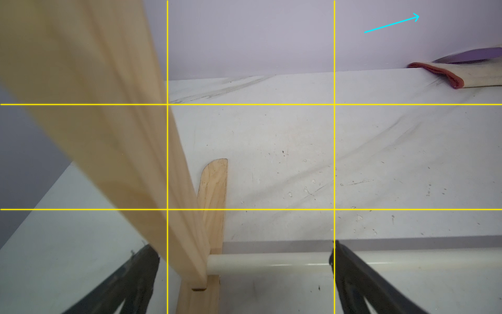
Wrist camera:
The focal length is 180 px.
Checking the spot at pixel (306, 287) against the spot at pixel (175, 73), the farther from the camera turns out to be the spot at pixel (175, 73).
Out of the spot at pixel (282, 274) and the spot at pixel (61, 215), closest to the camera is the spot at pixel (282, 274).
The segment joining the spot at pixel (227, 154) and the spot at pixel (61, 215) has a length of 7.9 in.
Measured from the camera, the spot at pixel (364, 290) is 2.8 in away.
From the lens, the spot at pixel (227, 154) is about 9.7 in away.
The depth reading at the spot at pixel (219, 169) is 8.7 in.
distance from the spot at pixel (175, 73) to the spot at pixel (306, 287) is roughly 17.9 in
